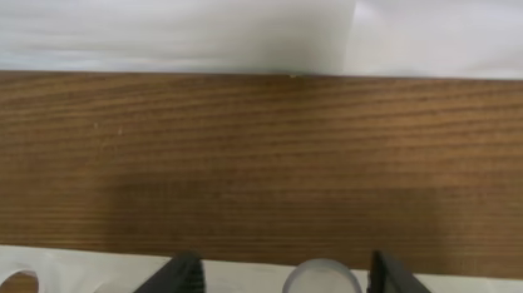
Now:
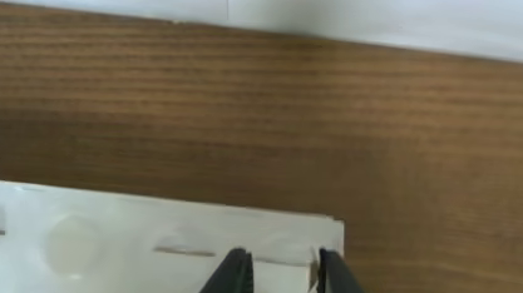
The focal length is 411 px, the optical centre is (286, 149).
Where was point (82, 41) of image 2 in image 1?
[209, 102]
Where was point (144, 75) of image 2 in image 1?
[272, 129]
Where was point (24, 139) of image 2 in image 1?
[173, 199]
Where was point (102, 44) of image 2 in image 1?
[228, 103]
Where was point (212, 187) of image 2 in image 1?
[357, 232]
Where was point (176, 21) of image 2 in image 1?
[292, 75]
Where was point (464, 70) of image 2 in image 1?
out of view
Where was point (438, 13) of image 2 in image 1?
out of view
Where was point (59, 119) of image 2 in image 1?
[201, 177]
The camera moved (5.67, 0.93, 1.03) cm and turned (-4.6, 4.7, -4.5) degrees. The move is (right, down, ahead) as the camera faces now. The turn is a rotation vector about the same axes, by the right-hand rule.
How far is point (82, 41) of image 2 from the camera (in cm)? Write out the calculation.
In image 1: (209, 102)
Lens distortion: small
With the camera's turn undone = (209, 102) rotated by (4.6, -4.7, 4.5) degrees = (178, 60)
Parallax in x = 178 − 82 = 96 px
Pixels from centre = 178 − 286 = -108 px
Depth = (focal length × move right − pixels from centre × move ahead) ÷ parallax = (411 × 5.67 − (-108) × 1.03) ÷ 96 = (2330.37 − (-111.24)) ÷ 96 = 2441.61 ÷ 96 = 25.4 cm
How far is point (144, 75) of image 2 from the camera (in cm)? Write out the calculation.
In image 1: (272, 129)
Lens distortion: small
With the camera's turn undone = (272, 129) rotated by (4.6, -4.7, 4.5) degrees = (241, 93)
Parallax in x = 241 − 144 = 97 px
Pixels from centre = 241 − 286 = -45 px
Depth = (focal length × move right − pixels from centre × move ahead) ÷ parallax = (411 × 5.67 − (-45) × 1.03) ÷ 97 = (2330.37 − (-46.35)) ÷ 97 = 2376.72 ÷ 97 = 24.5 cm
